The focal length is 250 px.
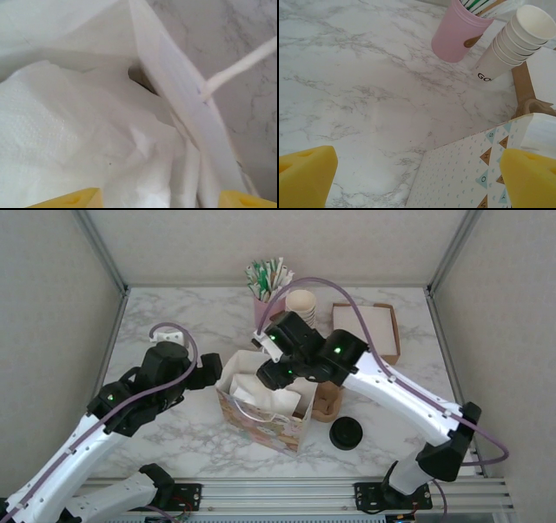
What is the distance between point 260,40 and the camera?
0.374m

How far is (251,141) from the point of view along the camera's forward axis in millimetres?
347

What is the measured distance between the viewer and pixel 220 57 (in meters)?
0.375

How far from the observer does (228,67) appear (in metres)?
0.369

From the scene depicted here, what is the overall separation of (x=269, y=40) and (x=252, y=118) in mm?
116

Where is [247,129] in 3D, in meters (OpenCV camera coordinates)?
(0.156, 0.036, 0.350)

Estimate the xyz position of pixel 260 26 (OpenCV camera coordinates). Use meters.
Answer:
(0.190, -0.121, 0.378)

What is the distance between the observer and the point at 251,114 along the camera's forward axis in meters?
0.354

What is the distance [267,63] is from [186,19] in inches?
5.58

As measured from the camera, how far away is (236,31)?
1.249 ft

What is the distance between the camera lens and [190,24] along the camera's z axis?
1.282 ft

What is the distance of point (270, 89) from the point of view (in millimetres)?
358

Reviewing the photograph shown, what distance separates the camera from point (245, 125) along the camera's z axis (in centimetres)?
35.2

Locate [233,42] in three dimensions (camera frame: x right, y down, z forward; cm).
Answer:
(14.6, -9.4, 37.8)
